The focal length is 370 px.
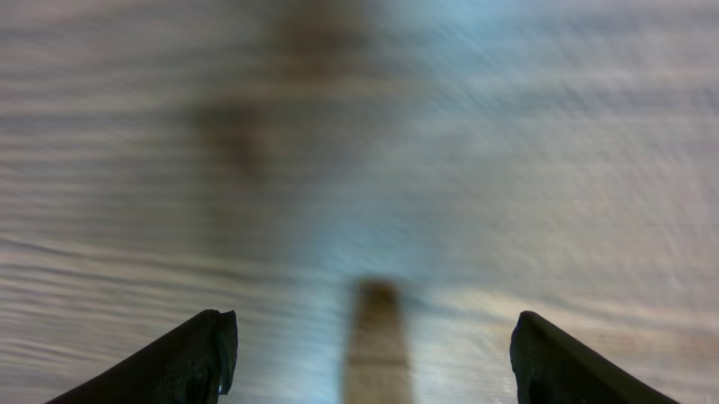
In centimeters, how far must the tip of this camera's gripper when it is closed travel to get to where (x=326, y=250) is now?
4.9

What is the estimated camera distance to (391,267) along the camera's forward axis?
0.143 meters

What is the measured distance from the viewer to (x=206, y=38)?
0.365 feet

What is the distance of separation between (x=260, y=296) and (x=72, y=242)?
0.242 feet

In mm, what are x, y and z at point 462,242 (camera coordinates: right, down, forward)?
(39, 15, 139)

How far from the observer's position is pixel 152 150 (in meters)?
0.125

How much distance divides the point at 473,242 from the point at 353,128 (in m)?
0.063

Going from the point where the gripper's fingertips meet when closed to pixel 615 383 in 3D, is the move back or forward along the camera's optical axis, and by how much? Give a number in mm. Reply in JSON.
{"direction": "back", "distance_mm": 35}

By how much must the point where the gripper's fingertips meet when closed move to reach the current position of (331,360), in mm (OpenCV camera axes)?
(-12, 37, 67)

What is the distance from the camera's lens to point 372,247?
0.140 meters

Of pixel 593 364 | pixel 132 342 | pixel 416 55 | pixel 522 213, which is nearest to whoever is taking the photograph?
pixel 593 364

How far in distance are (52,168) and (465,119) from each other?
0.474 feet

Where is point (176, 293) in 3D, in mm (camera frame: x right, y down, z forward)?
(-75, 37, 148)

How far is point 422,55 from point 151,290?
13.6 cm

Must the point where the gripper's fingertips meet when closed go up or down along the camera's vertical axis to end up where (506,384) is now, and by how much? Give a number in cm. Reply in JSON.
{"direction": "down", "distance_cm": 5.1}

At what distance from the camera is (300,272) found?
14.4cm

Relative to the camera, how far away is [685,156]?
12.6cm

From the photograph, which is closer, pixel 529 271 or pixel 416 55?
pixel 416 55

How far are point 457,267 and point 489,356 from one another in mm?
50

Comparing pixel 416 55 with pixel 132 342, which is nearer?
pixel 416 55

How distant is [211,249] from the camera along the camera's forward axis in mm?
140

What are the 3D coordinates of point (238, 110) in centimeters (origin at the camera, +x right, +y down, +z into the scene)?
(-4.0, -3.0, 12.0)

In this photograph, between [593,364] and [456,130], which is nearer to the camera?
[593,364]

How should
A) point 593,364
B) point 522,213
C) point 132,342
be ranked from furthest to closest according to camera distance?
1. point 132,342
2. point 522,213
3. point 593,364

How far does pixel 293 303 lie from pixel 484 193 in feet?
0.285

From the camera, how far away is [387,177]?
12.9 cm

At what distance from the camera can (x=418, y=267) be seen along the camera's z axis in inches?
5.64
